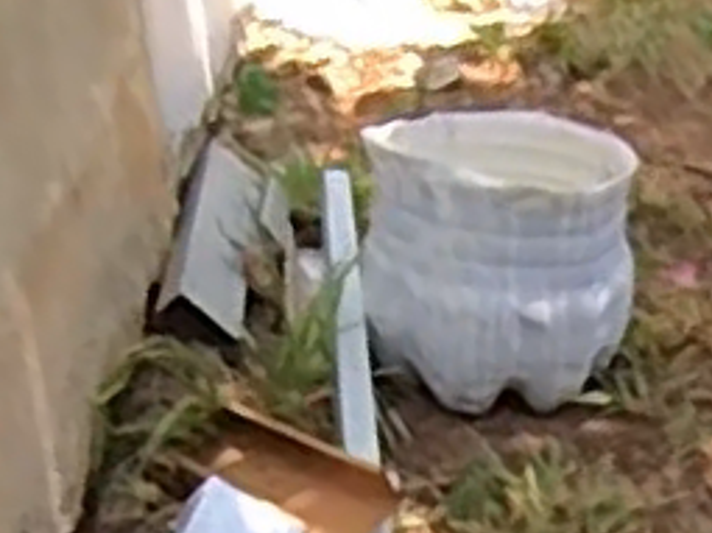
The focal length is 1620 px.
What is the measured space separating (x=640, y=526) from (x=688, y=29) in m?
1.09

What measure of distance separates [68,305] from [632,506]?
47.5 cm

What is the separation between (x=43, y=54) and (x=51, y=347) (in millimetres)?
212

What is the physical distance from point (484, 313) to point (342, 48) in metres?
0.97

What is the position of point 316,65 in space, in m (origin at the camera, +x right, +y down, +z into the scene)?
(-0.053, -0.277, 2.233)

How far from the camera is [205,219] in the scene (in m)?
1.69

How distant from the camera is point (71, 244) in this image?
1.27 meters

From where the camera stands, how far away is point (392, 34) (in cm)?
231.9

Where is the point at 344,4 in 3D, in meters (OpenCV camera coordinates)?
(-0.016, -0.388, 2.399)

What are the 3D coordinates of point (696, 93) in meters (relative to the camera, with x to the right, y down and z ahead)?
(0.442, -0.225, 2.082)

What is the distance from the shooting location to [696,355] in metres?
1.50

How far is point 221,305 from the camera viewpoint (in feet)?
5.05

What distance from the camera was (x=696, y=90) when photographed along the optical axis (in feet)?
6.86

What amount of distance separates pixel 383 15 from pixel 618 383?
1028 mm

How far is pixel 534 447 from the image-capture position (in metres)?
1.39

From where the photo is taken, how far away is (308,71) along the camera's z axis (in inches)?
87.69

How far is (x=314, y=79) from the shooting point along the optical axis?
220.7 centimetres

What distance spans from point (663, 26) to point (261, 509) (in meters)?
1.28
